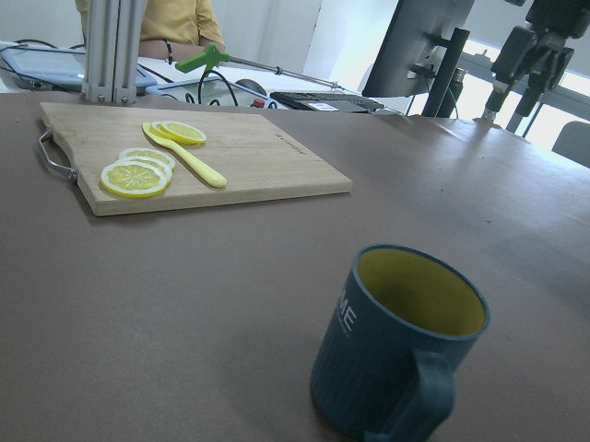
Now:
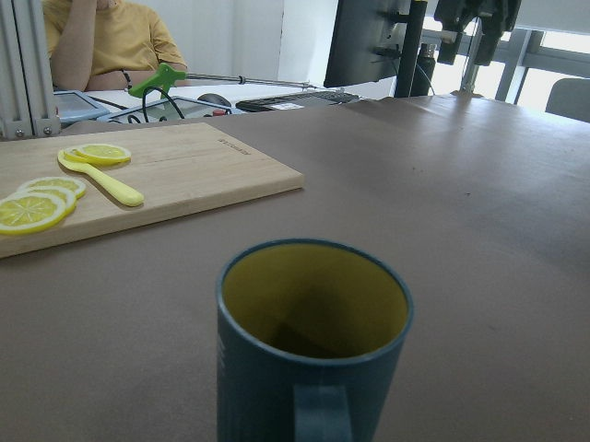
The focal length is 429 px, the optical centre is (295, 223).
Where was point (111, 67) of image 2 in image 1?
[155, 36]
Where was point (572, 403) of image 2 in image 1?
[565, 405]
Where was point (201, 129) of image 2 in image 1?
[259, 121]
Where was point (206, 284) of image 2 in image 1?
[282, 265]
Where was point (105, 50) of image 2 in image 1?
[152, 18]
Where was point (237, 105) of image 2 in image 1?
[272, 95]
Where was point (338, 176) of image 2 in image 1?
[378, 186]
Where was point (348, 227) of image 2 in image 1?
[390, 235]
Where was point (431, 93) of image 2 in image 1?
[455, 116]
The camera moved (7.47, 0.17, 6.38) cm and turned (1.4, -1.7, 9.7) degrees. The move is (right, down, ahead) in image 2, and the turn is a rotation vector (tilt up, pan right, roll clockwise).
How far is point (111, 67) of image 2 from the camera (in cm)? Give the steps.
In image 1: (155, 36)
Lens distortion: small
With the camera's turn undone = (155, 36) rotated by (-1.4, 1.7, -9.7) degrees = (142, 75)
Shift in x = 142 - 111 = 31 px
Pixels from centre = 142 - 295 = -153 px
Depth = (focal length · move right - pixels from centre · move ahead) / shift = (429 · 7.47 - (-153) · 6.38) / 31 = (3204.63 - (-976.14)) / 31 = 4180.77 / 31 = 134.9 cm
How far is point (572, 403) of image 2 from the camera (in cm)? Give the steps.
In image 1: (565, 405)
Lens distortion: small
With the camera's turn undone = (565, 405) rotated by (-1.4, 1.7, -9.7) degrees = (615, 370)
Shift in x = 615 - 572 = 43 px
Pixels from centre = 615 - 295 = 320 px
Depth = (focal length · move right - pixels from centre · move ahead) / shift = (429 · 7.47 - 320 · 6.38) / 43 = (3204.63 - 2041.6) / 43 = 1163.03 / 43 = 27.0 cm
